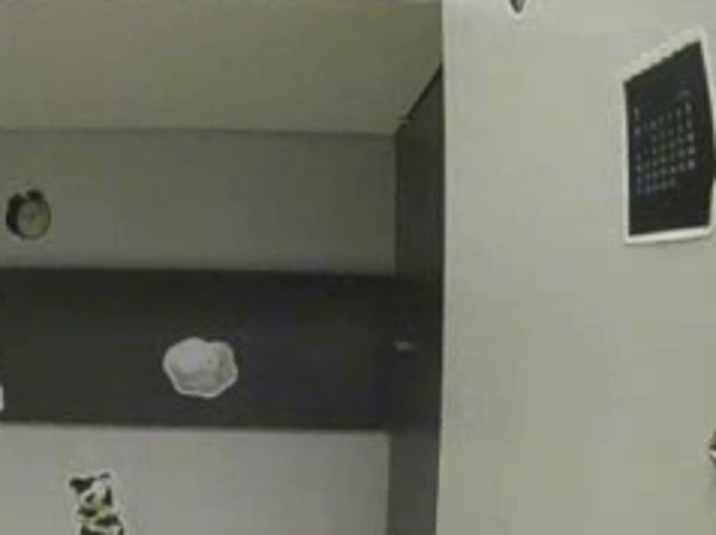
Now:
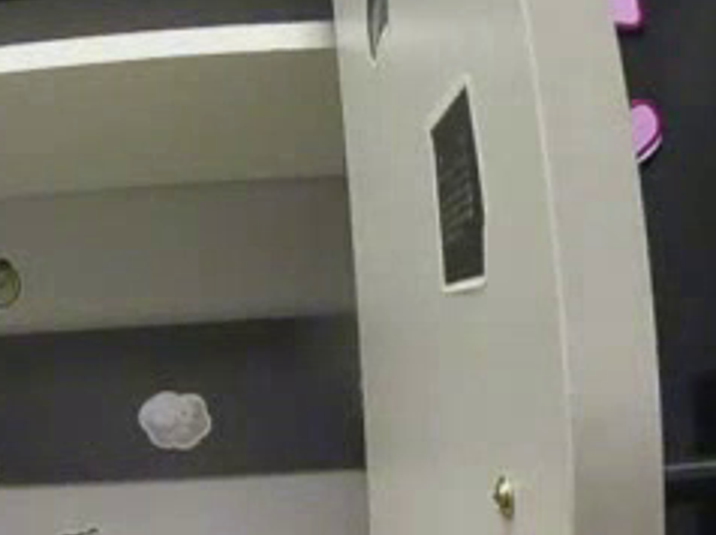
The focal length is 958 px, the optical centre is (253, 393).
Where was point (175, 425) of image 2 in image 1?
[200, 372]
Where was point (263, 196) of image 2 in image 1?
[307, 149]
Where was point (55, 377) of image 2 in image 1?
[78, 314]
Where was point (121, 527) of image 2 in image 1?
[134, 474]
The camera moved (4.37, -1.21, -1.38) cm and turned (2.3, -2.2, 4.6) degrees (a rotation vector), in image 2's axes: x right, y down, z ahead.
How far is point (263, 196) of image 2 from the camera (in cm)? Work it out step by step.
In image 1: (307, 149)
Lens distortion: too large to triangulate
Depth by eye: about 70.0 cm
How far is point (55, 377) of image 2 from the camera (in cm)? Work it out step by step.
In image 1: (78, 314)
Lens distortion: too large to triangulate
Depth by eye: about 69.4 cm
